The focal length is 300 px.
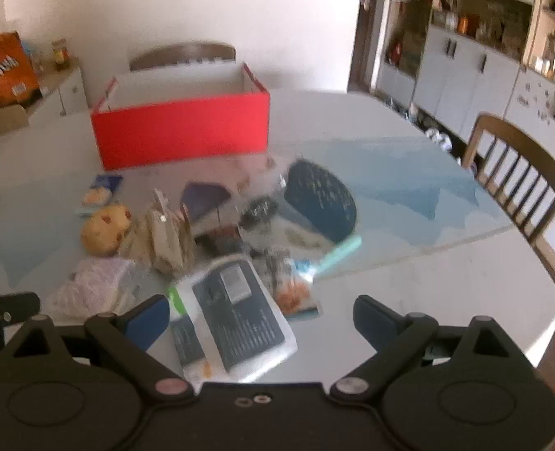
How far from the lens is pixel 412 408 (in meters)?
0.047

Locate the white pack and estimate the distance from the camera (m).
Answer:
(228, 316), 0.239 m

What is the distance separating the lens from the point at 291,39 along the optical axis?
48.14 inches

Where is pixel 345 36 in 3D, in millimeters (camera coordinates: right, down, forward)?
(343, -917, 1268)

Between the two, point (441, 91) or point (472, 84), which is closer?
point (472, 84)

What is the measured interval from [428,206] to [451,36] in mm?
2329

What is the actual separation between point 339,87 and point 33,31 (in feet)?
4.980

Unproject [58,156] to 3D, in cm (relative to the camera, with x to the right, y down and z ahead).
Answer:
(-42.6, -13.7, 47.8)

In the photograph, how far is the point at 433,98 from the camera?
2256mm

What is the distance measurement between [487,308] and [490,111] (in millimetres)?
2115

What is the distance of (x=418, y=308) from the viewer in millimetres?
309

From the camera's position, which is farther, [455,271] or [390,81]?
[390,81]

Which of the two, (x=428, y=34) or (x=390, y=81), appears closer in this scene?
(x=428, y=34)

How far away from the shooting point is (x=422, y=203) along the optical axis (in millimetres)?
447

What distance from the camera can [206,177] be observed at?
44.8 centimetres

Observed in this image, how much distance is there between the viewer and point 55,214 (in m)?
0.366

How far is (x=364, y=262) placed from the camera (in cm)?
35.3

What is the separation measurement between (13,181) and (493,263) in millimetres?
828
